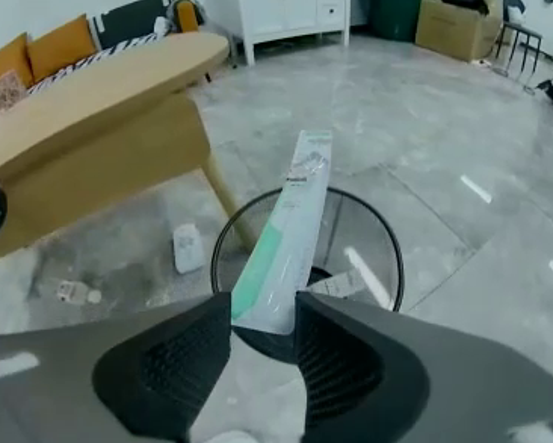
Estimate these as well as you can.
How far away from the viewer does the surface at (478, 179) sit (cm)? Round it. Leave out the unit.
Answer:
66
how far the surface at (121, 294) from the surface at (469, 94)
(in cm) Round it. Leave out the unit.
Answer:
190
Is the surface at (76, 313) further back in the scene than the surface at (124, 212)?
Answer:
no
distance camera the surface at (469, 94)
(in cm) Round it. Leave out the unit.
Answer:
102
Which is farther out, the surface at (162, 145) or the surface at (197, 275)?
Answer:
surface at (197, 275)
